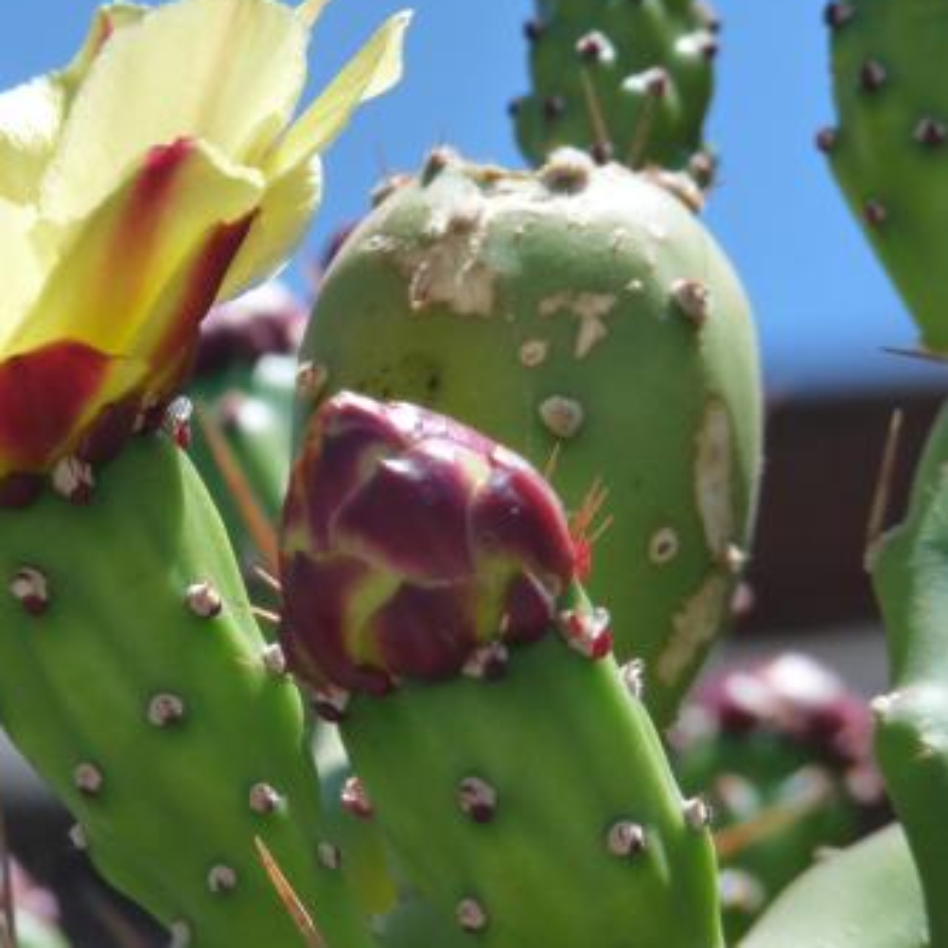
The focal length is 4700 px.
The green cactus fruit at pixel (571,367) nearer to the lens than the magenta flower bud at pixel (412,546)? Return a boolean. False
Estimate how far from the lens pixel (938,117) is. From the lens, pixel (938,117) is about 44 centimetres away.
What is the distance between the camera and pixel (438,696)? From where the picture was taken, pixel (438,696) is about 33 centimetres away.
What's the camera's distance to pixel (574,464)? Looking through the camera, pixel (574,464) is about 39 centimetres away.
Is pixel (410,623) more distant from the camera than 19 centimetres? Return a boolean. True
